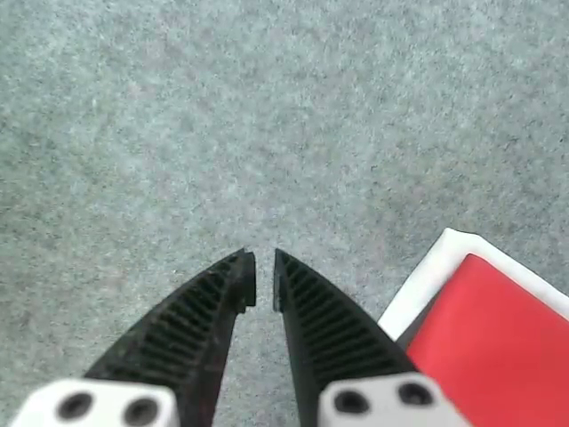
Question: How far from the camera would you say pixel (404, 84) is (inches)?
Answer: about 8.2 inches

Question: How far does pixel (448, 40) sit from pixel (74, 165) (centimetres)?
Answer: about 19.9 centimetres

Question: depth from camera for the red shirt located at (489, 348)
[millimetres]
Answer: about 191 millimetres

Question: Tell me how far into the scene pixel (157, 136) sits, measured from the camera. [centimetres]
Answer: about 20.3 centimetres

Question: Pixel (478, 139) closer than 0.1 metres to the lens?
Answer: no

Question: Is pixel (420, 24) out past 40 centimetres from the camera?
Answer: no

